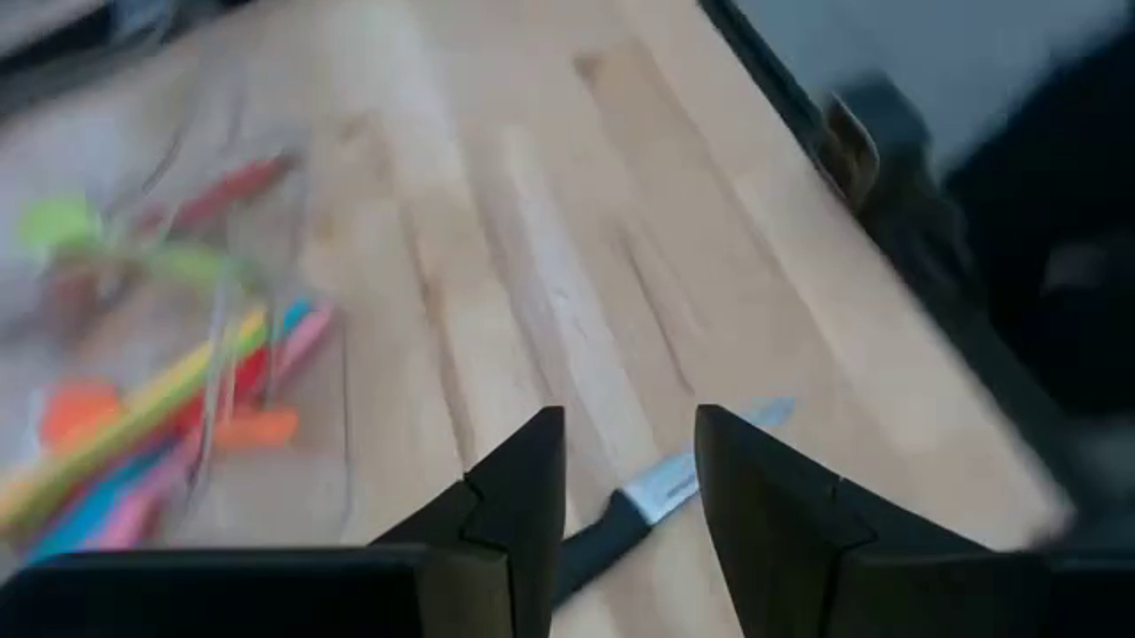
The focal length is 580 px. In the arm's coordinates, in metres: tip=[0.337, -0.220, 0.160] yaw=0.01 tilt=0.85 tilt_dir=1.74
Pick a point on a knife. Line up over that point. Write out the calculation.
Knife: at (665, 497)
Going straight down, the gripper lands at: (661, 539)
Gap right in the picture ≈ 0.003 m
Gap up in the picture ≈ 0.017 m
Picture right, in the arm's axes = (cos(yaw), sin(yaw)) = (cos(0.01), sin(0.01)) = (1.000, 0.010)
Picture up, in the arm's axes = (-sin(yaw), cos(yaw)) = (-0.010, 1.000)
Move = gap right × picture right + gap up × picture up = 0.003 × (1.000, 0.010) + 0.017 × (-0.010, 1.000) = (0.003, 0.017) m
Goal = tip + move = (0.337, -0.220) + (0.003, 0.017) = (0.340, -0.203) m
Distance to move = √(0.003² + 0.017²) = 0.017 m
Lined up to begin with (within 0.02 m)? 0.017 < 0.02, so yes
